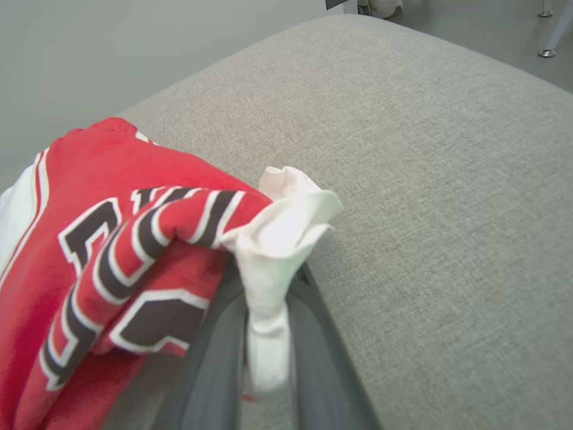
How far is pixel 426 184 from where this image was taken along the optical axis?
0.584 ft

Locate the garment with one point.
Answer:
(113, 251)

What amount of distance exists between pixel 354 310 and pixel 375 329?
0.012 metres

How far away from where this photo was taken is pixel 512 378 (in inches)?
4.61

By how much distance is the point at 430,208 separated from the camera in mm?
168

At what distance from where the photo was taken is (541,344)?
0.121 metres

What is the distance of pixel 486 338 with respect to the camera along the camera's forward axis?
127 millimetres

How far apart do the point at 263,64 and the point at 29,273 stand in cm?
29.2

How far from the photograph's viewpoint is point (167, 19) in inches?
19.37

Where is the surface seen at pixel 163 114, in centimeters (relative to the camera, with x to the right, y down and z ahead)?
(-12.9, -10.6, 29.5)

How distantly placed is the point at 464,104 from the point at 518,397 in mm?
175

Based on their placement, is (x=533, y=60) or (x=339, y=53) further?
(x=533, y=60)

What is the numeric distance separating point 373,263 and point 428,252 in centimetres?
2.7

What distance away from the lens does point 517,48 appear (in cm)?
95.2

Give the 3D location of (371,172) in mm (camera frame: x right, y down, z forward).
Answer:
(53, -27, 190)

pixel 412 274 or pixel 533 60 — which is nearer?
pixel 412 274

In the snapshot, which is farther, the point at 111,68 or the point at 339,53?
the point at 111,68

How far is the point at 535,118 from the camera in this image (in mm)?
190
